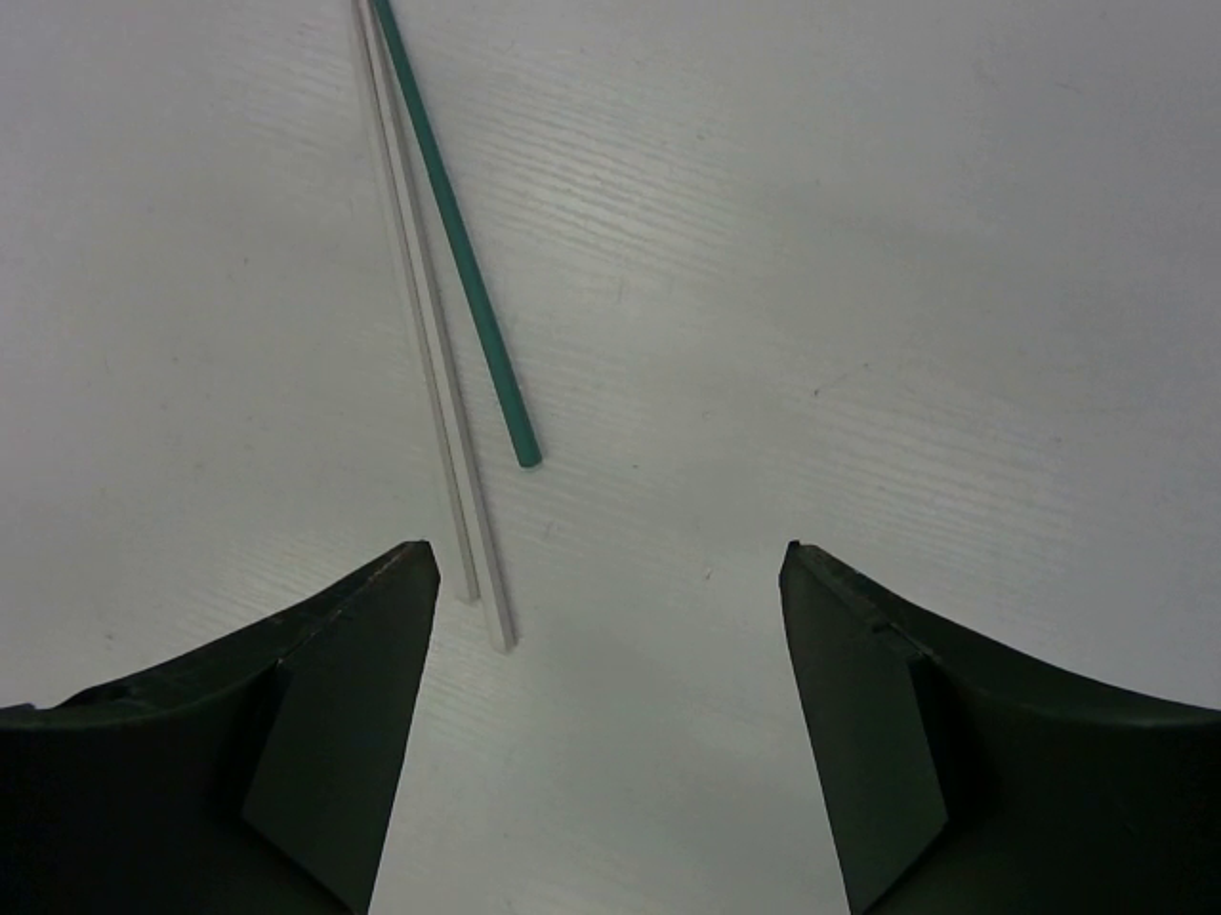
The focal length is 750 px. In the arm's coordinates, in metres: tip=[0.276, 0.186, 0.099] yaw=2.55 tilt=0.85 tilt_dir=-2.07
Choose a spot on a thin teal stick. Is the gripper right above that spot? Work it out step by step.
Thin teal stick: at (516, 410)
Where the gripper would land: (641, 513)
Error right in the picture ≈ -0.040 m
Error up in the picture ≈ 0.035 m
Picture right, in the arm's axes = (cos(yaw), sin(yaw)) = (cos(2.55), sin(2.55)) = (-0.830, 0.558)
Picture up, in the arm's axes = (-sin(yaw), cos(yaw)) = (-0.558, -0.830)
Move = error right × picture right + error up × picture up = -0.040 × (-0.830, 0.558) + 0.035 × (-0.558, -0.830) = (0.014, -0.051) m
Target = tip + move = (0.276, 0.186) + (0.014, -0.051) = (0.290, 0.135) m
Distance to move = √(0.014² + (-0.051)²) = 0.053 m
Lined up (within 0.02 m)? 0.053 ≥ 0.02, so no
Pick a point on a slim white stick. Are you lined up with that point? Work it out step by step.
Slim white stick: at (481, 582)
Where the gripper would land: (641, 513)
Error right in the picture ≈ -0.053 m
Error up in the picture ≈ -0.023 m
Picture right, in the arm's axes = (cos(yaw), sin(yaw)) = (cos(2.55), sin(2.55)) = (-0.830, 0.558)
Picture up, in the arm's axes = (-sin(yaw), cos(yaw)) = (-0.558, -0.830)
Move = error right × picture right + error up × picture up = -0.053 × (-0.830, 0.558) + (-0.023) × (-0.558, -0.830) = (0.057, -0.010) m
Target = tip + move = (0.276, 0.186) + (0.057, -0.010) = (0.333, 0.176) m
Distance to move = √(0.057² + (-0.010)²) = 0.058 m
Lined up (within 0.02 m)? 0.058 ≥ 0.02, so no
